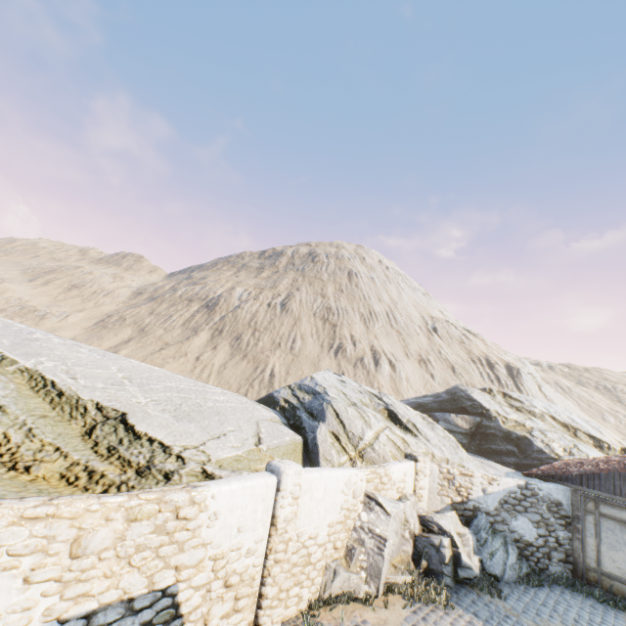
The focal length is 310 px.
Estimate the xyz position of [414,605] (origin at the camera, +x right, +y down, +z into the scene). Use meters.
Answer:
(2.64, 7.65, 8.17)

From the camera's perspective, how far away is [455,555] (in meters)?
9.62

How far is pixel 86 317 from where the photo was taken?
183 feet

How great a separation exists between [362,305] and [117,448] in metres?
56.6

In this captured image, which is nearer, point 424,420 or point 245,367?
point 424,420

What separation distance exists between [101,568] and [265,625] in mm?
3837

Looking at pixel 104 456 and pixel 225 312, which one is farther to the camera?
pixel 225 312

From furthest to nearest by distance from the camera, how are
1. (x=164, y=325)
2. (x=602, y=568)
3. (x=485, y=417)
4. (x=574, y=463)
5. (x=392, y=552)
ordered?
(x=164, y=325), (x=485, y=417), (x=574, y=463), (x=602, y=568), (x=392, y=552)

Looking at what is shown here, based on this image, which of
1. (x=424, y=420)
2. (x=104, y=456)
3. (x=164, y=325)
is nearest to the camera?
(x=104, y=456)

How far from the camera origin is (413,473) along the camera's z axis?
11141mm

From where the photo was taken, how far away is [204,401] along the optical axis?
11.3 meters

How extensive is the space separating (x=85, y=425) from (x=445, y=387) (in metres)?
46.1

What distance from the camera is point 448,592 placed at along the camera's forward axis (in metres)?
9.02

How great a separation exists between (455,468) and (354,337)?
131 feet

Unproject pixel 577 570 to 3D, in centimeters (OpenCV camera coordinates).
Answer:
(905, 881, 1070)

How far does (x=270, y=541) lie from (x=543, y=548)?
34.4 feet

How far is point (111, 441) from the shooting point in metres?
8.08

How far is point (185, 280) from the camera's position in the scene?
77.6 m

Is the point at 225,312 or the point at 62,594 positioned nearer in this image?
the point at 62,594

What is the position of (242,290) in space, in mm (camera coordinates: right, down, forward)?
(-14670, -4553, 64750)

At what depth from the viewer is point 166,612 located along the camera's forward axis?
529cm

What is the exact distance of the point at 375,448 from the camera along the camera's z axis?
12.1m

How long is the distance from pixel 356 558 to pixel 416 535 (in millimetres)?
2604
